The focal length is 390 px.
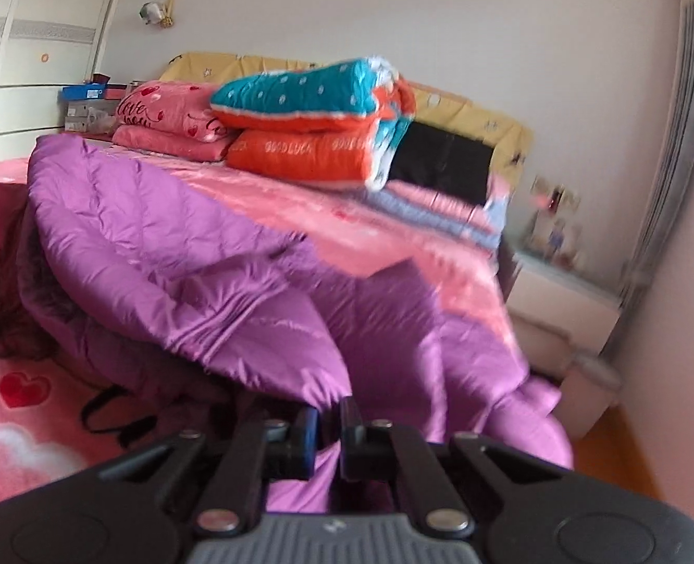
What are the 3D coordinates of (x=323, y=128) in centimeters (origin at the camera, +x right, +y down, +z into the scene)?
(-7.4, -50.2, 119.2)

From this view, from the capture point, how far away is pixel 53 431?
0.207 meters

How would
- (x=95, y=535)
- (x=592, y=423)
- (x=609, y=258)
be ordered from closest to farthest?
(x=95, y=535), (x=592, y=423), (x=609, y=258)

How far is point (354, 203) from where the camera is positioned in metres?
1.314

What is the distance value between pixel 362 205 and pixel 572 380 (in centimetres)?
94.1

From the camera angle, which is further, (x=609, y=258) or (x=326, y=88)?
(x=609, y=258)

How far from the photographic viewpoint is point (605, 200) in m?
1.454

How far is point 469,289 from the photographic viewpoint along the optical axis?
78.5 centimetres

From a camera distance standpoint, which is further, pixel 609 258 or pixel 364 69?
pixel 609 258

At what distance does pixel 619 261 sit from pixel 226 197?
167.7 cm

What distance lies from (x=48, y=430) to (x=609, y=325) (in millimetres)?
1586

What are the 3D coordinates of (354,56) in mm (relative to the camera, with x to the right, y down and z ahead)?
(41, -1092, 1640)

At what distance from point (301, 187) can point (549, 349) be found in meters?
1.094

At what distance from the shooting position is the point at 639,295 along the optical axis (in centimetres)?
130.7

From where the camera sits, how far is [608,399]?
3.315 feet

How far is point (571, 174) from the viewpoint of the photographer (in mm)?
1483

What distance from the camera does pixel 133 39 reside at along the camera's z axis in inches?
75.79
